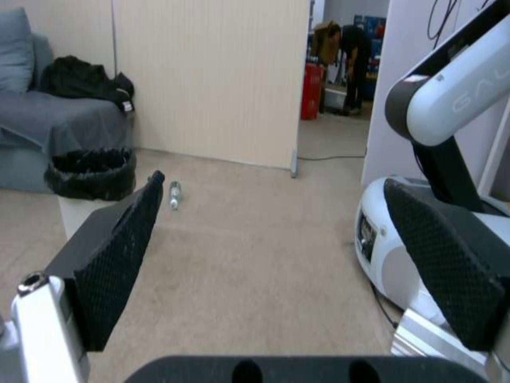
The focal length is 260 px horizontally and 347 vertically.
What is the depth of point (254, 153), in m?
1.803
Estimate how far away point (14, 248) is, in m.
0.889
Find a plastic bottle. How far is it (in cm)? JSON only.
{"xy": [174, 193], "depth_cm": 123.0}
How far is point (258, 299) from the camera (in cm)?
78.7
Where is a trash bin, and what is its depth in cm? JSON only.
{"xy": [79, 207], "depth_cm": 75.8}
